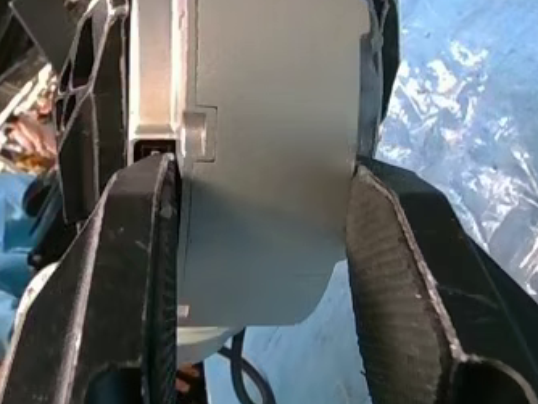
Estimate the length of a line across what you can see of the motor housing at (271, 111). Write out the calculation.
Physical size ≈ 4.2 cm
Opposite edges: (128, 111), (377, 111)
Size in the image = 377 - 128 = 249 px
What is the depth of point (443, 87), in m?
0.288
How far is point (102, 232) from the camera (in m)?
0.073
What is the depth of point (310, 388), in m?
0.275
